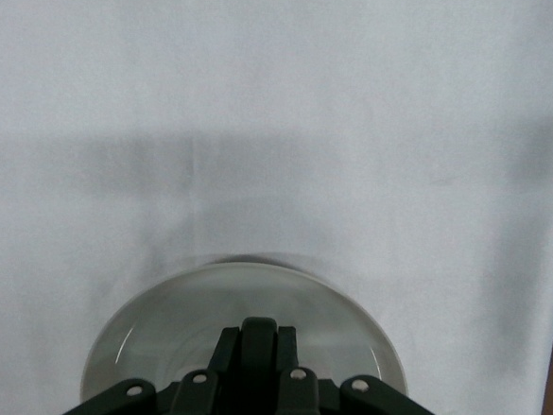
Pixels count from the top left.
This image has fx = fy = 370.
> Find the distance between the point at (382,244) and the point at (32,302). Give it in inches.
Approx. 7.8 inches.
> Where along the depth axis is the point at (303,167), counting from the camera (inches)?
Approx. 7.4 inches.
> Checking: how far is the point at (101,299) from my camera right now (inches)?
Approx. 8.1 inches.
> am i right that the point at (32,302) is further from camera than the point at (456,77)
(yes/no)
Yes.
